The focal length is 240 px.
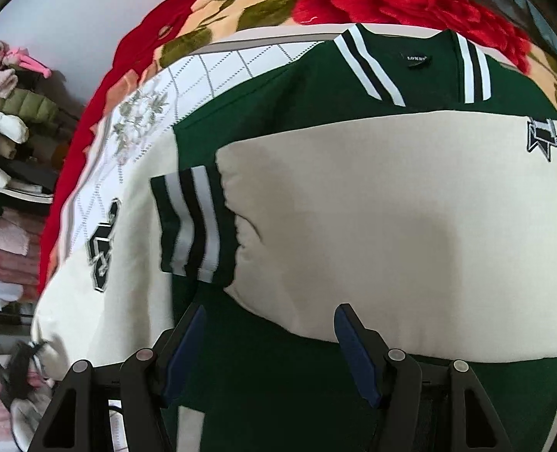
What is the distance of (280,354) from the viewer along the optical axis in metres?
0.16

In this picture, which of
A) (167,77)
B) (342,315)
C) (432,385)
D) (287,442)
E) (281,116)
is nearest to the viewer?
(432,385)

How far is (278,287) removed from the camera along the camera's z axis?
0.548 feet

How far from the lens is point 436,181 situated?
0.15m

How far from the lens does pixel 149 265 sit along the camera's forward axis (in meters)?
0.20

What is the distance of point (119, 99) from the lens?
394mm

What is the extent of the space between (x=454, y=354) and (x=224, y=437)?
0.20m

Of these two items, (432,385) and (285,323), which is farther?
(285,323)

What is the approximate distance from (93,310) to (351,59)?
1.522 ft

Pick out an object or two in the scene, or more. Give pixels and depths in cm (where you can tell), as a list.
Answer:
- striped collar [474,71]
- jacket [271,407]: 14.6 cm
- flowered blanket [271,7]

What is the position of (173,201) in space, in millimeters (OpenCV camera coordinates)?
(-87, -21, 183)

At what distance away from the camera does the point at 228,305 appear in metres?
0.18

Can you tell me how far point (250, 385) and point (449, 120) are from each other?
0.28m

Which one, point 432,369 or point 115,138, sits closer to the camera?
point 432,369

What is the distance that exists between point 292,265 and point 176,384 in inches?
4.66

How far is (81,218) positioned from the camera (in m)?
0.33

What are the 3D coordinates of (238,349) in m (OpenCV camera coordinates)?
(-0.032, 0.098, 0.170)

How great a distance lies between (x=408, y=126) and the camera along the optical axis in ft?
0.54
